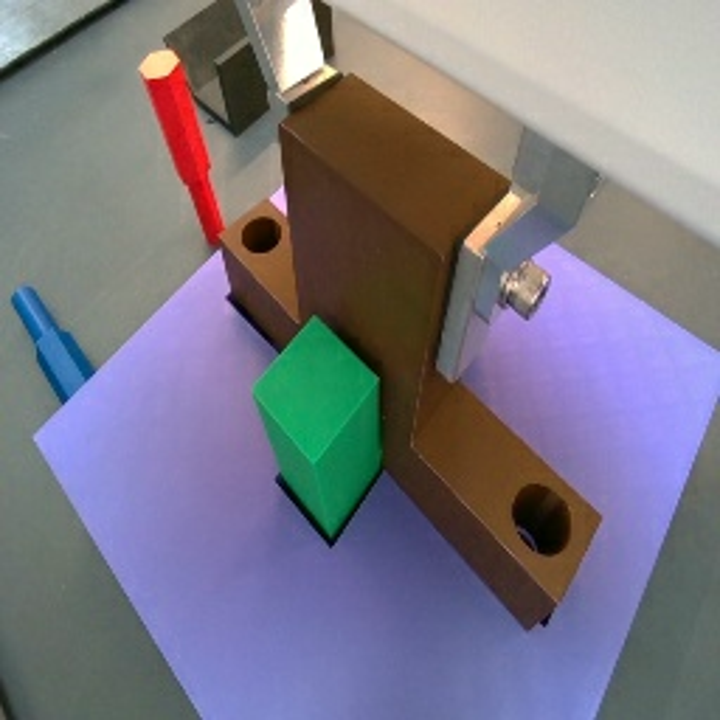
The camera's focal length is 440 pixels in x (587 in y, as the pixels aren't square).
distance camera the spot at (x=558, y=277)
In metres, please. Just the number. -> 0.225
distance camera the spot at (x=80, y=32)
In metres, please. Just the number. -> 0.454
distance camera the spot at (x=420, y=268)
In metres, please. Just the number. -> 0.117
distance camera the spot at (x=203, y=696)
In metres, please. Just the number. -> 0.156
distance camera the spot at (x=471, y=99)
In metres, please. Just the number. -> 0.374
